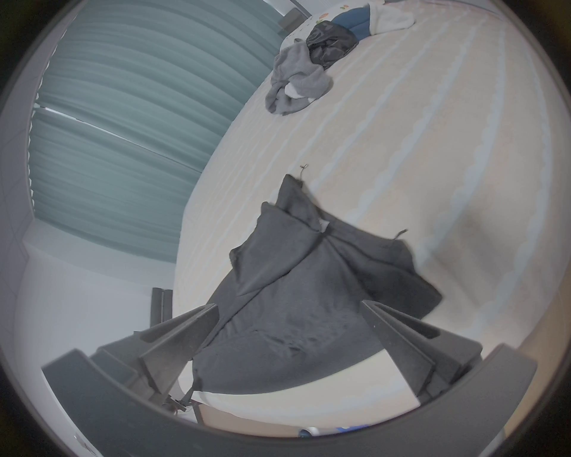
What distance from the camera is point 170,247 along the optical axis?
1941 millimetres

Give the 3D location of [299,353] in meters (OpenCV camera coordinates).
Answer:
(0.014, 0.133, 0.137)

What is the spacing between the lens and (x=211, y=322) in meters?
0.079

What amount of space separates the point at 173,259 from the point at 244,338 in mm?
2604

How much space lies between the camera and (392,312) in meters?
0.066

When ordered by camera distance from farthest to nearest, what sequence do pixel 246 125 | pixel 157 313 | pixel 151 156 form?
pixel 157 313
pixel 151 156
pixel 246 125

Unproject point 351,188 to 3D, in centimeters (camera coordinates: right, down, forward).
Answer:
(7.7, -4.8, 17.0)

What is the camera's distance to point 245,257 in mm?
263

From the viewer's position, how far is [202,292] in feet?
1.360

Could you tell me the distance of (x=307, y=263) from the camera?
173 mm

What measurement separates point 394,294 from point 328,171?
0.167 m

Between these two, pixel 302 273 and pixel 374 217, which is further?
pixel 302 273

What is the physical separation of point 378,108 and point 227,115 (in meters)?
1.455

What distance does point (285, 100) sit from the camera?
31.9 centimetres

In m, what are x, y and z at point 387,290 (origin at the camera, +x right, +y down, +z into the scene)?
(0.082, 0.049, 0.106)

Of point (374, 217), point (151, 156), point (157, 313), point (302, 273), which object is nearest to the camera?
point (374, 217)

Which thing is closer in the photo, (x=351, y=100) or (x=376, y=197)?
(x=376, y=197)

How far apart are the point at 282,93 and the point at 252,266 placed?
1.402ft

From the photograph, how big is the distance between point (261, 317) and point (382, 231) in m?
0.190

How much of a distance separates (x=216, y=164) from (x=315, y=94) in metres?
0.695

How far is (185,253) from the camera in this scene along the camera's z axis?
28.71 inches

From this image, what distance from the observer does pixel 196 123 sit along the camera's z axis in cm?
108.8

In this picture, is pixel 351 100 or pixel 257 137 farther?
pixel 257 137
